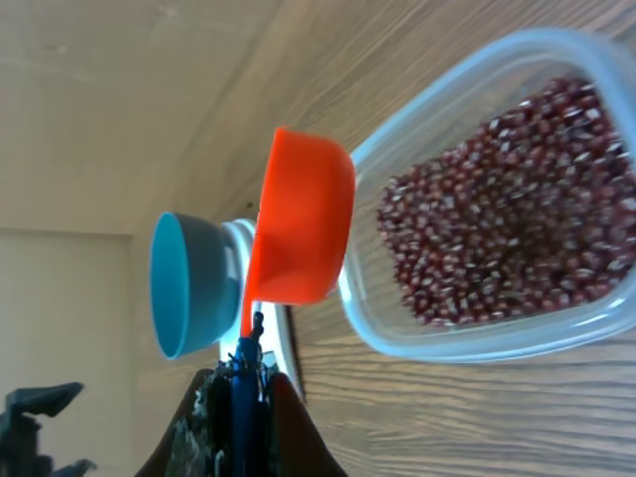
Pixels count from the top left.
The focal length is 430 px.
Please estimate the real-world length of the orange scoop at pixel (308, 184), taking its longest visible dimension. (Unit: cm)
5.7 cm.
